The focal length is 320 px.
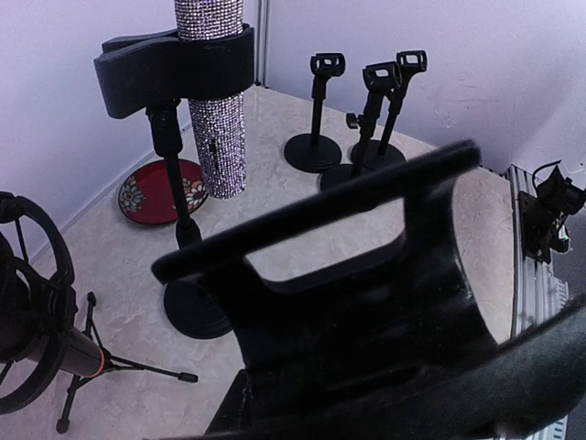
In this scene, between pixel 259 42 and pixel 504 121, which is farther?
pixel 259 42

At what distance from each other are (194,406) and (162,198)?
330mm

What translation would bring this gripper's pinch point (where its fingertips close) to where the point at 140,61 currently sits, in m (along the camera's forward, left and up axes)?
(0.062, 0.089, 0.142)

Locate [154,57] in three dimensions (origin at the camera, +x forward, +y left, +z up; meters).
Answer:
(0.159, 0.081, 0.094)

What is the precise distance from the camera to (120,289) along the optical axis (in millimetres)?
396

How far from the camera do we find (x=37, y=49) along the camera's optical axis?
0.987 feet

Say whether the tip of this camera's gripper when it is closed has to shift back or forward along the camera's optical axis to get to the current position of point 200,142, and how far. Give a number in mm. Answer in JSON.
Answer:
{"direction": "forward", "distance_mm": 127}

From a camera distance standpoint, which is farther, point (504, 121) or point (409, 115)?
point (409, 115)

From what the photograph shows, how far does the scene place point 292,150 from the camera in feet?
1.995

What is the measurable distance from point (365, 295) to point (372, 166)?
1.765 ft

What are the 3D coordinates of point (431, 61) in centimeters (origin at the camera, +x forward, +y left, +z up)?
(64.0, -31.8, 36.6)

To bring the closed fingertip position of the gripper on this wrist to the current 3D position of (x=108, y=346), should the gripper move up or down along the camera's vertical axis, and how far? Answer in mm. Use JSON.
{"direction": "down", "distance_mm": 107}

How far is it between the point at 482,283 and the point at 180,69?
50.0 centimetres

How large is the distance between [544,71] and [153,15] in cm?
80.1

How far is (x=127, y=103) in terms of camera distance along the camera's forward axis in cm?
16.7

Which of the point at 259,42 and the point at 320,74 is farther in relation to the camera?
the point at 259,42

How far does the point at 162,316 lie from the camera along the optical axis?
1.242ft

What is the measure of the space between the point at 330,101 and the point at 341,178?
1.253 feet

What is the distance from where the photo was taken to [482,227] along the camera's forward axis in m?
0.537

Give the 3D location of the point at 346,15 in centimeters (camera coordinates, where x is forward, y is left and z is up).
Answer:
(65.9, -12.5, 48.9)

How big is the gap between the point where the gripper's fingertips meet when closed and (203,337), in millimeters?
306

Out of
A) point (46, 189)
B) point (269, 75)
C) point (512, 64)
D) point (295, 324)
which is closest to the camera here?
point (295, 324)

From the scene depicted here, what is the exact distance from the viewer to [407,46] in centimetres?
64.3

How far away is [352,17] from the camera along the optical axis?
65.7 centimetres

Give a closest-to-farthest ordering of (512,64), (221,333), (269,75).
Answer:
(221,333), (512,64), (269,75)

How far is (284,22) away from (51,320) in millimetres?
857

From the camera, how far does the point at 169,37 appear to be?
16.4 cm
